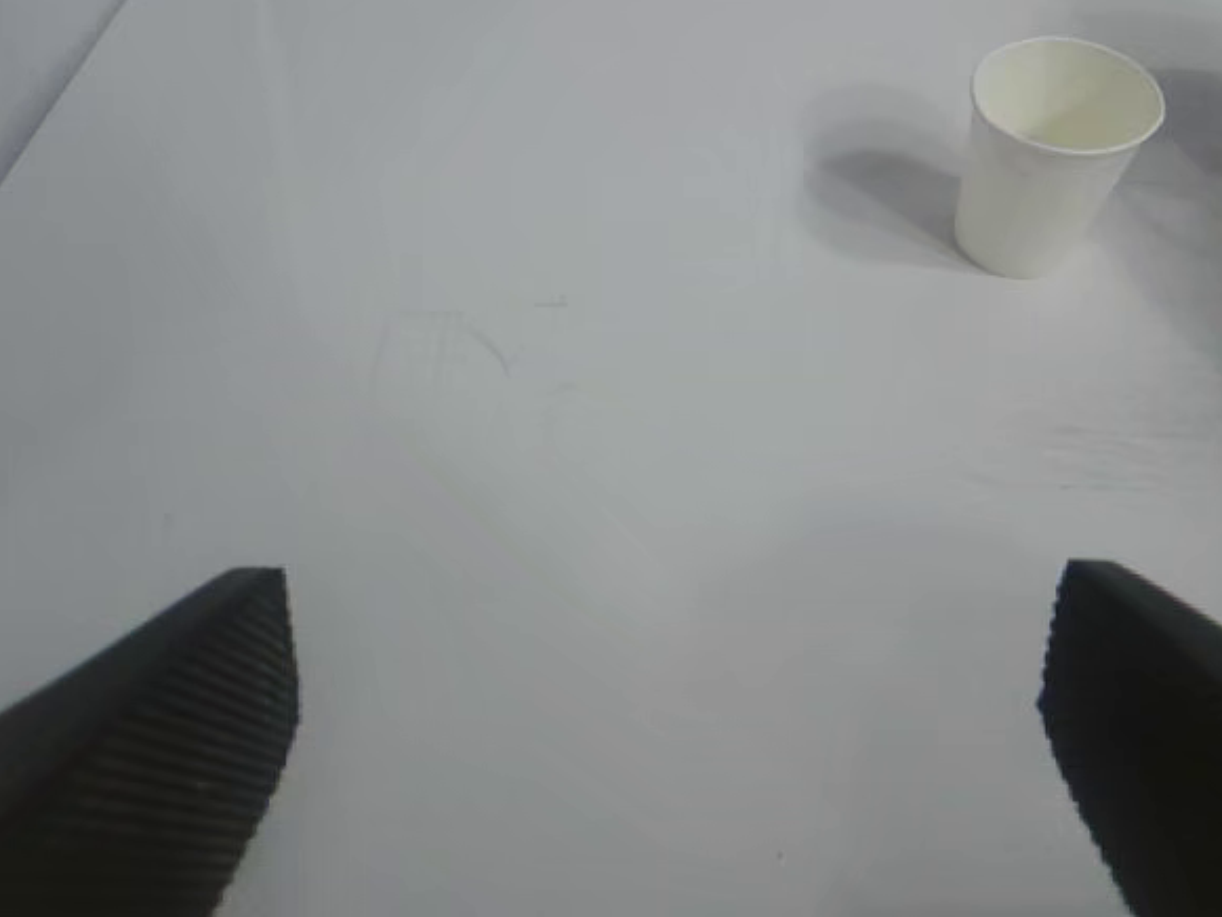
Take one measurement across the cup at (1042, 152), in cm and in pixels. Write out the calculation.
True span ≈ 6.8 cm
Edges: (972, 104), (1107, 197)
Span in the image = sqrt((1107 - 972)^2 + (197 - 104)^2) = 164 px
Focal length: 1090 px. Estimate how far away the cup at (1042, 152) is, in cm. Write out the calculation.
Distance from the camera = focal length * true span / span in the image = 1090 * 6.8 / 164 = 45.2 cm
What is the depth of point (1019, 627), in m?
0.389
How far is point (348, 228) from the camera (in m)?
0.508
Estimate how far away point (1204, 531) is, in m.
0.413
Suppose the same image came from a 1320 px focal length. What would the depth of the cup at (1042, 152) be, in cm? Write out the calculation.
Distance from the camera = focal length * true span / span in the image = 1320 * 6.8 / 164 = 54.7 cm
